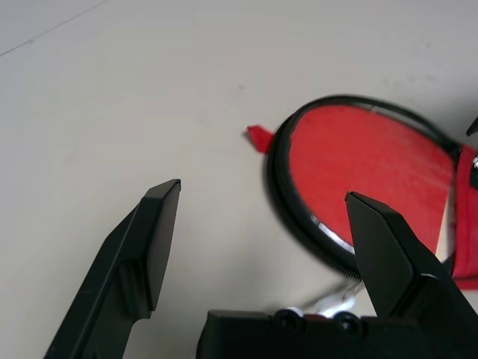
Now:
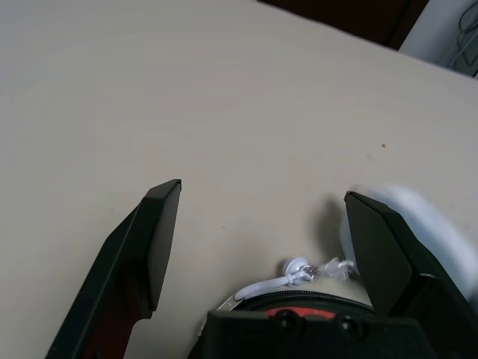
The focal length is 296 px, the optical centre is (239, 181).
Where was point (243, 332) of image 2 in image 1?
on the gripper
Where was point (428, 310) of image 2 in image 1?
on the gripper
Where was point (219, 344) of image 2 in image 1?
on the gripper
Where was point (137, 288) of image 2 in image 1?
on the gripper
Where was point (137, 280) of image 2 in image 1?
on the gripper
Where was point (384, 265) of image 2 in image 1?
on the gripper
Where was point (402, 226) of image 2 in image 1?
on the gripper
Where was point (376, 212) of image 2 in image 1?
on the gripper
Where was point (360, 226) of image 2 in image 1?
on the gripper
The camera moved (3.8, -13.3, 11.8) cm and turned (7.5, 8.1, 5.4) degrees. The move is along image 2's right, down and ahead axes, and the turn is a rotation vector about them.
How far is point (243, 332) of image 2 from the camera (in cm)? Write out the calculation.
Same point in image 1: it moves with the camera, so can't triangulate
Depth ≈ 5.7 cm
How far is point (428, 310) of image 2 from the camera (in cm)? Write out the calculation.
Same point in image 1: it moves with the camera, so can't triangulate
Depth ≈ 7.9 cm
